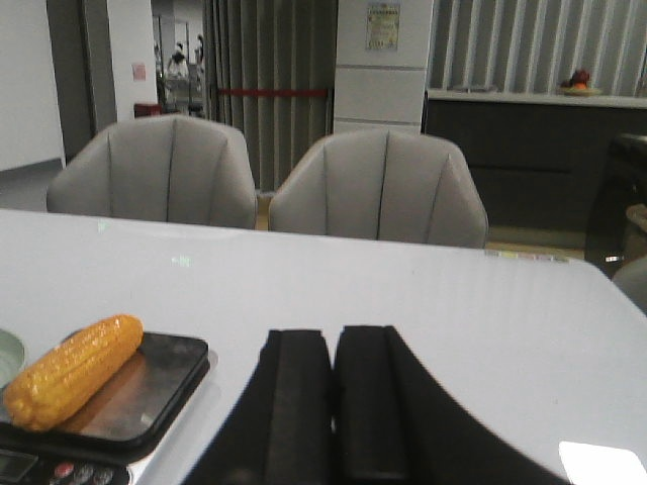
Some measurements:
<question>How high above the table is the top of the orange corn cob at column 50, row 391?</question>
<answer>Around 0.079 m.</answer>
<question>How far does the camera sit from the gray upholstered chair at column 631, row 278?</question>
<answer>Around 0.749 m.</answer>
